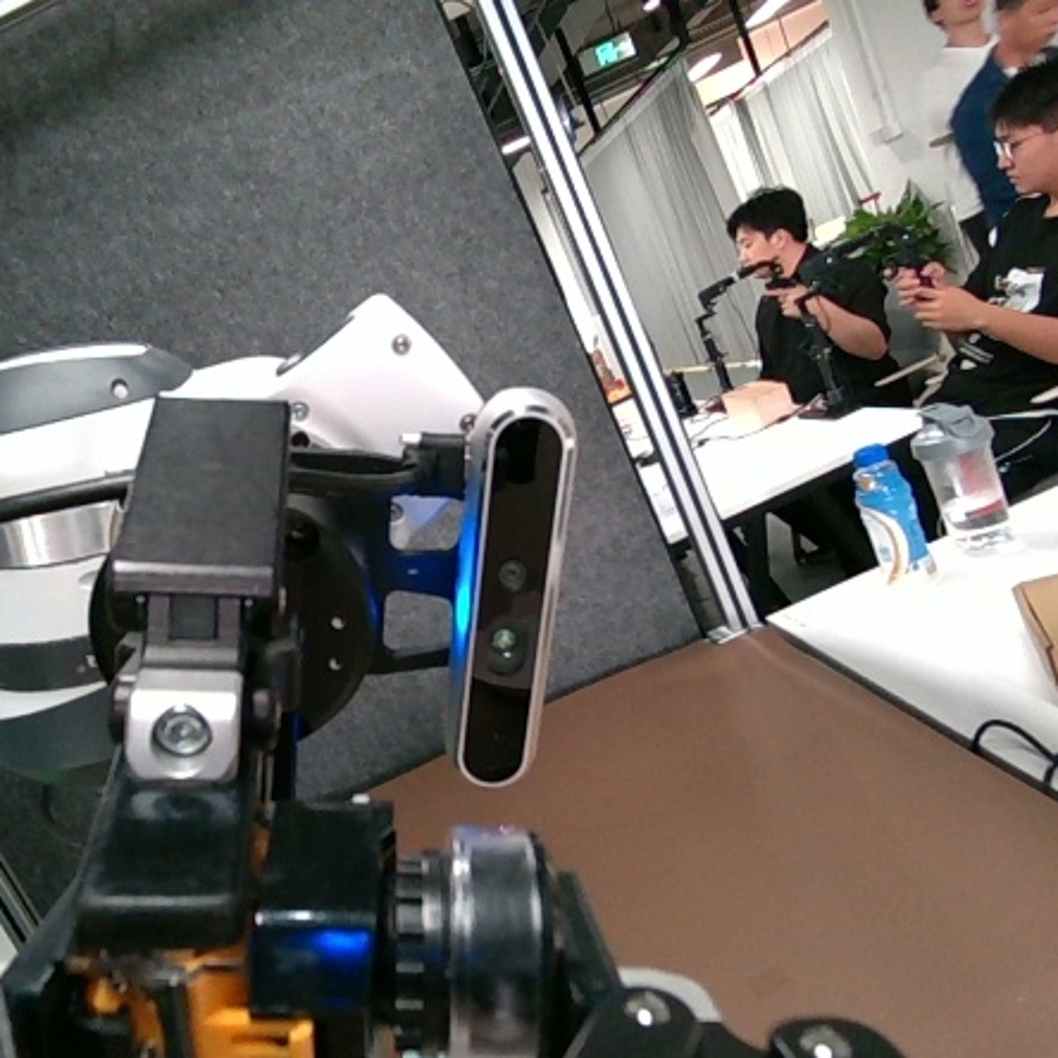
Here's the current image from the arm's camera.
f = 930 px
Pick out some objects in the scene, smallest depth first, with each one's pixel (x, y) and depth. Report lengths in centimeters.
1. black cable: [313, 470]; 21.5 cm
2. clear plastic bottle: [951, 446]; 122.2 cm
3. blue bottle: [887, 506]; 122.9 cm
4. brown cardboard box: [754, 406]; 261.8 cm

